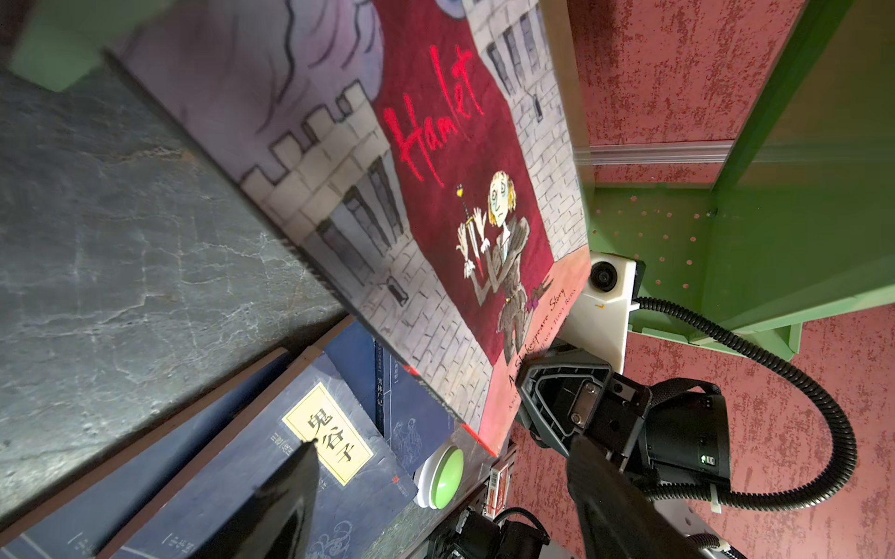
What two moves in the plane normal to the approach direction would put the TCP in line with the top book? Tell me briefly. Just 1.7 cm left and 8.5 cm up.
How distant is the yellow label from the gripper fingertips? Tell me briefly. The yellow label is 15.8 cm away.
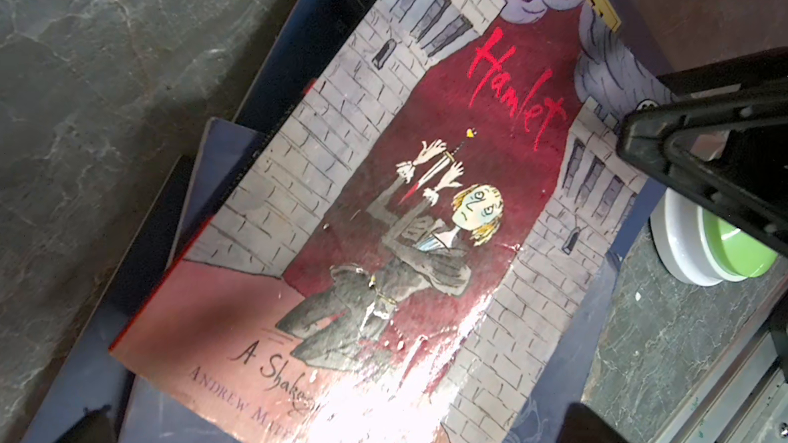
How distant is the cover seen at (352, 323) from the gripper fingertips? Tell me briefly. The cover seen at (352, 323) is 6.0 cm away.
